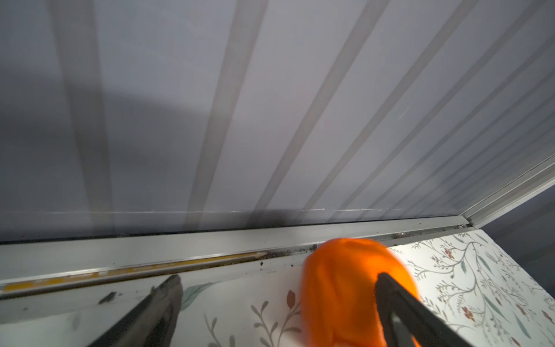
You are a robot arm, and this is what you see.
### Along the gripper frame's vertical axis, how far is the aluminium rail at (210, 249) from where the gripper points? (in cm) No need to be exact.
4 cm down

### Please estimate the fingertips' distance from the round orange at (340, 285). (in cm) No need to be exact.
4 cm

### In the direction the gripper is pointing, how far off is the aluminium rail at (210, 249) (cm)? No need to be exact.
6 cm

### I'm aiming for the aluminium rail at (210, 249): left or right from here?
left

